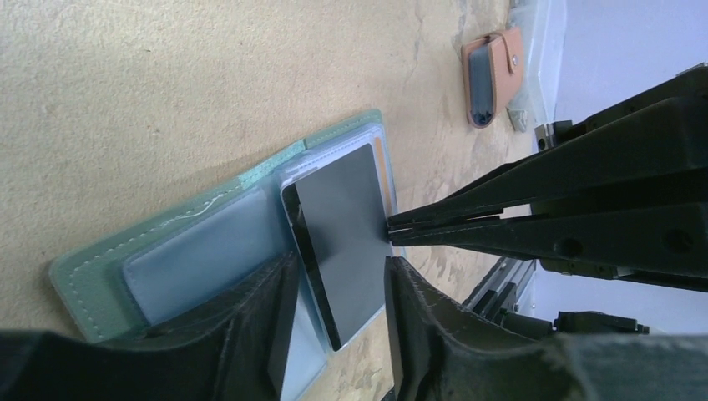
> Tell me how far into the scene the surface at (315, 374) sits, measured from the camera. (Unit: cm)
17.5 cm.
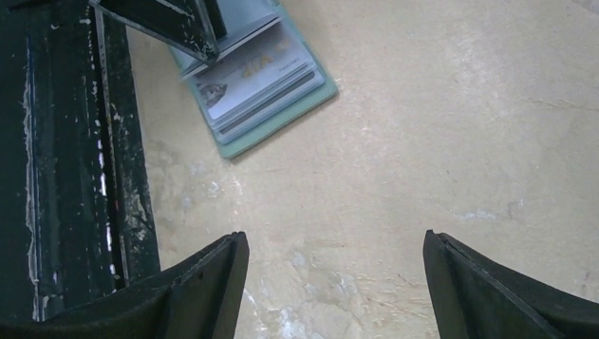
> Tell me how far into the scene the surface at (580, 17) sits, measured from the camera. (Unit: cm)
28.7 cm.
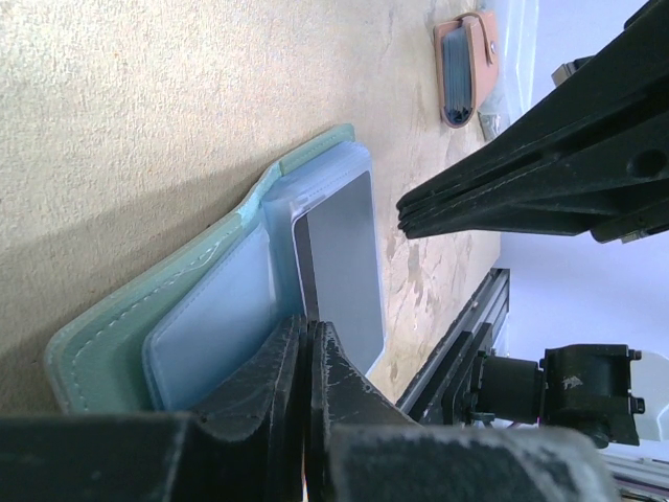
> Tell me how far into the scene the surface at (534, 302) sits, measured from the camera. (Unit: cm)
71.9 cm.
